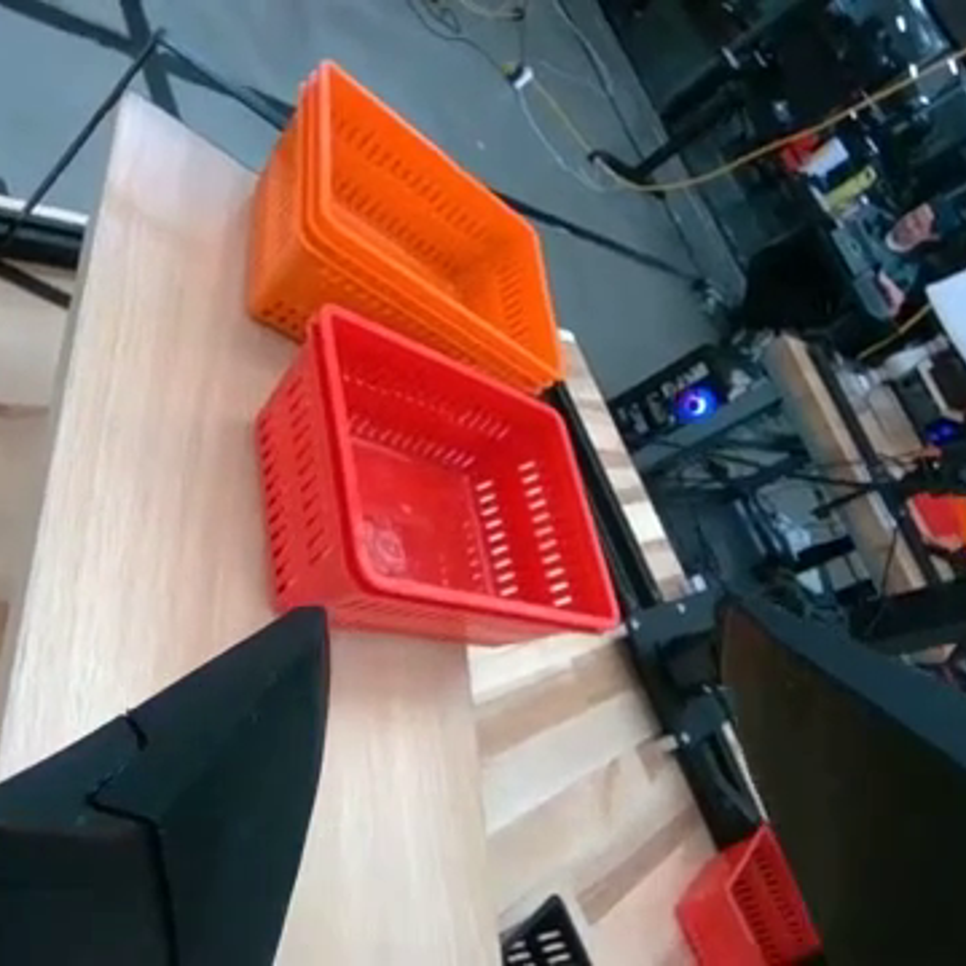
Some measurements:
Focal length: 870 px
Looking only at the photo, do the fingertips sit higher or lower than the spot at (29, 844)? higher
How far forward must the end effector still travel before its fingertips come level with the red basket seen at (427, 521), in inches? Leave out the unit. 11.1
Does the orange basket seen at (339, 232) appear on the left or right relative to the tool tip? left
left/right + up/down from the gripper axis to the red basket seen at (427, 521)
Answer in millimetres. left: 20, then down: 97
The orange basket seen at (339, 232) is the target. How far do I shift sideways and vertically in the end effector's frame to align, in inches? left: 2.1, then up: 1.4
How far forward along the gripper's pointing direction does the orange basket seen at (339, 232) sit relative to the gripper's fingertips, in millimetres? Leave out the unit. 264
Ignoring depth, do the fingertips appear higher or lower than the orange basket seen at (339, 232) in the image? lower
